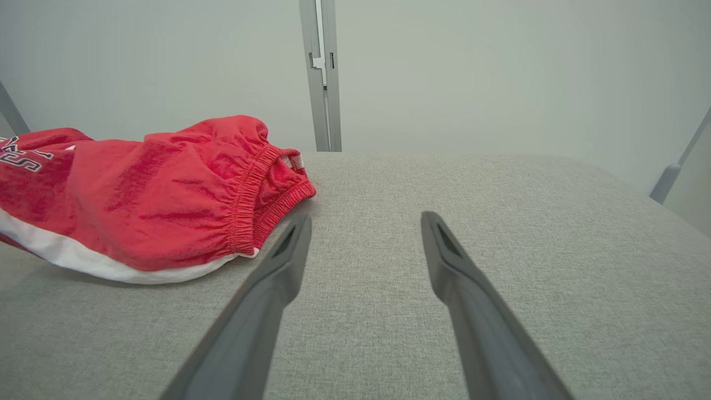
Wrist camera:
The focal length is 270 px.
Query: Of point (444, 175) and the elastic waistband at (250, 200), which has the smaller depth? Answer in a sentence.
Result: Of point (444, 175) and the elastic waistband at (250, 200), nearest the camera position is the elastic waistband at (250, 200).
Query: Does point (416, 167) fall at a range of less than 65 cm from the camera? True or false?
Result: True
Query: What's the camera depth reading for point (124, 173)? No need to be exact. Answer in a sentence.
Result: The distance between the camera and point (124, 173) comes out to 23 cm.
Query: Estimate the distance between the camera and point (85, 80). No need to be exact. Answer in a sentence.
Result: The distance between the lens and point (85, 80) is 74 cm.
Query: Say how far point (416, 167) is from point (124, 173). No need to be exact. Answer in a sentence.
Result: The straight-line distance between point (416, 167) and point (124, 173) is 35 cm.
